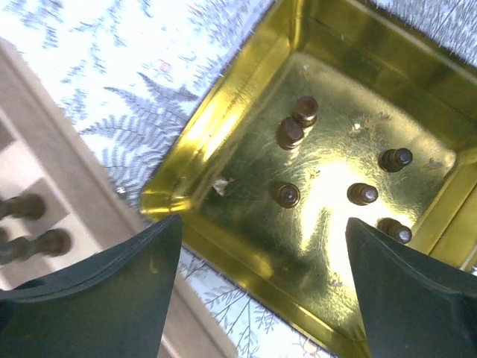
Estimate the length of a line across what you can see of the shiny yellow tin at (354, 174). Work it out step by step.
Real span ≈ 16.8 cm
Edges: (221, 78), (474, 262)
Apparent span = √((474 − 221)² + (262 − 78)²) = 313 px
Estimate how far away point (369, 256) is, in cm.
11.6
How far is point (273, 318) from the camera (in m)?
0.222
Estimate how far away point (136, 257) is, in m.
0.096
